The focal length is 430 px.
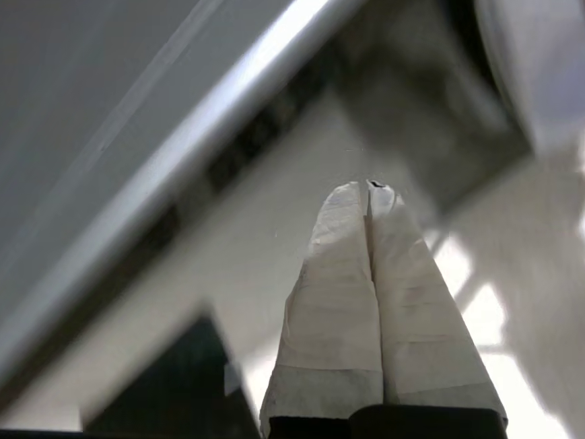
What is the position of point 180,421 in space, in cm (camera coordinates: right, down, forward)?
(-13.2, 23.7, 51.5)

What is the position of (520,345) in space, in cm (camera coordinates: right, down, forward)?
(17.0, 9.4, 31.1)

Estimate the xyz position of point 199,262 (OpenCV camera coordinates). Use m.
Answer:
(-0.106, 0.050, 0.504)

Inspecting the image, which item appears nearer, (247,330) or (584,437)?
(584,437)

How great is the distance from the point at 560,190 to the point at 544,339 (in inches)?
4.28

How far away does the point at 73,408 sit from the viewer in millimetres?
643

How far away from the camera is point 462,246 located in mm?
341

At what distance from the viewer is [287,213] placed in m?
0.439

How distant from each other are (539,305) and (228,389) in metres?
0.326

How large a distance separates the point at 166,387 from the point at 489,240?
41.1 centimetres

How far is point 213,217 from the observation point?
494mm

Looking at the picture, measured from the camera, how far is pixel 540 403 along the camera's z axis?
300 millimetres

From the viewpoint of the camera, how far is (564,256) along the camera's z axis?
29.7 centimetres

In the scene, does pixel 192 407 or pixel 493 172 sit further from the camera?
pixel 192 407

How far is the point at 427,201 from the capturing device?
361mm

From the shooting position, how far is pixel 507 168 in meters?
0.324

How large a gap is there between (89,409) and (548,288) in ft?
1.995

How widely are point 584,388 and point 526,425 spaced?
50 millimetres

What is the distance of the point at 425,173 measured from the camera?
1.190 ft

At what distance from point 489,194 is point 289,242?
0.639ft

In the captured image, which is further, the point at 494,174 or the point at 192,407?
the point at 192,407
